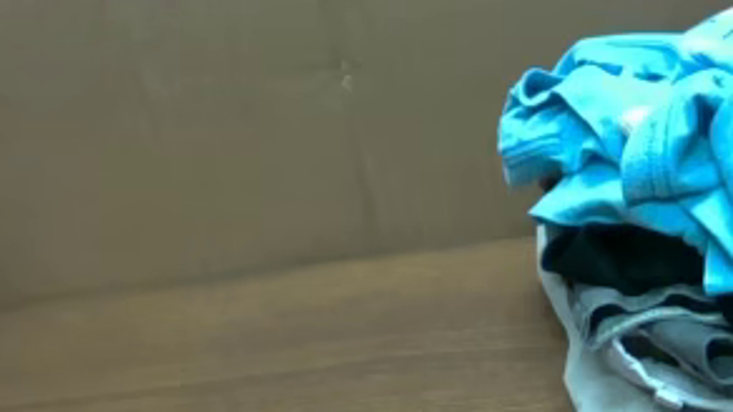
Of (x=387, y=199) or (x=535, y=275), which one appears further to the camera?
(x=387, y=199)

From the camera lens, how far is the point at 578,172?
1.285 feet

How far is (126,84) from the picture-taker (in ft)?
2.072

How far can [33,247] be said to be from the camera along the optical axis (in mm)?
693

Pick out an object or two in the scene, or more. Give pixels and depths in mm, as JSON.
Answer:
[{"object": "brown cardboard wall", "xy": [121, 61], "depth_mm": 625}]

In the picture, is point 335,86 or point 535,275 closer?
point 535,275

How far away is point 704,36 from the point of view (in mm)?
441

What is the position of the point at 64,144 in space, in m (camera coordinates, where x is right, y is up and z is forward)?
(-0.234, 0.046, 0.656)

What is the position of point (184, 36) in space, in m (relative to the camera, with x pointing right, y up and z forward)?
(-0.131, 0.121, 0.614)

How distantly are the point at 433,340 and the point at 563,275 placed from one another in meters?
0.148

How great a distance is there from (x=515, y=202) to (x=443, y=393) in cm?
21.8

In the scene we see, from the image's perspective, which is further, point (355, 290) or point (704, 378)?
point (355, 290)

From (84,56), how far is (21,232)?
164 millimetres

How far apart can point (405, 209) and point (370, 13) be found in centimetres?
15.0

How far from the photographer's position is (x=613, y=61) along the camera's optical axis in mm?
429

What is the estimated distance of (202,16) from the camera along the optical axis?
60.7cm

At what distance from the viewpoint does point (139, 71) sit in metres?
0.627

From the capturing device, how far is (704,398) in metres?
0.343
